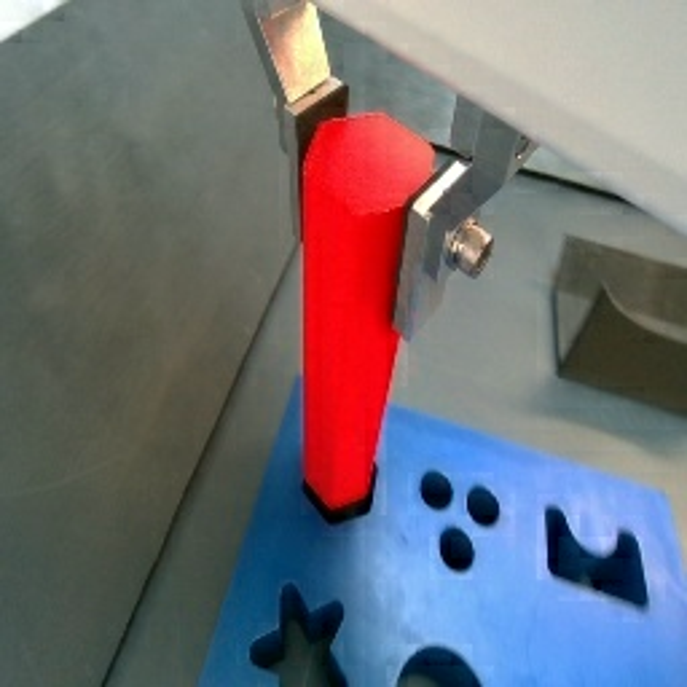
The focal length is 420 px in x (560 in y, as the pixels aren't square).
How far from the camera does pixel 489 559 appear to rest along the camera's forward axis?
0.217 meters

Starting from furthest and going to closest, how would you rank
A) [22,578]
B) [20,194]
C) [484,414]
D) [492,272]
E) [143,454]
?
[492,272] > [484,414] > [143,454] > [20,194] > [22,578]

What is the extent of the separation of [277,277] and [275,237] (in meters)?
0.028

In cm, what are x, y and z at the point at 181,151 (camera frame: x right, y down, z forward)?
(-11.4, -10.8, 30.8)

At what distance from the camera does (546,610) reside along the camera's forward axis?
20.6cm

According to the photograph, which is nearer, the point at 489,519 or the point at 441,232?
the point at 441,232

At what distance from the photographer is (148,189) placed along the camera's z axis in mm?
282

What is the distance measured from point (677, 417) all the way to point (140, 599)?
0.402 metres

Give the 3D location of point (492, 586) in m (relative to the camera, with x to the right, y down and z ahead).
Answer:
(0.079, 0.091, 0.211)

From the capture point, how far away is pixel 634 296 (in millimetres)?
376

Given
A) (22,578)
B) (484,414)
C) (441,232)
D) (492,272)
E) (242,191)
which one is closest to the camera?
(441,232)

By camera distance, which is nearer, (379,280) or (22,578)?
(379,280)

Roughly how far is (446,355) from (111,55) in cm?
29.3

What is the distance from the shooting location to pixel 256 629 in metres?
0.197

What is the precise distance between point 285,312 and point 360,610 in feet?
0.689

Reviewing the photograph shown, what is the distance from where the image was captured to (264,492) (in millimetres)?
232

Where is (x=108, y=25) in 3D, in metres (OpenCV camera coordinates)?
(-0.149, -0.159, 0.274)

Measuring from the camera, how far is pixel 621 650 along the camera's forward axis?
19.9 centimetres

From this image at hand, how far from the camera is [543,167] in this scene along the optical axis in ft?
1.609

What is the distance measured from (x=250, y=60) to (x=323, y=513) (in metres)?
0.312

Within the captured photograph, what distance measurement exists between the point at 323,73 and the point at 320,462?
126mm

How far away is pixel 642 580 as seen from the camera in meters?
0.218

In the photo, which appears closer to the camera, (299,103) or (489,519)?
(299,103)
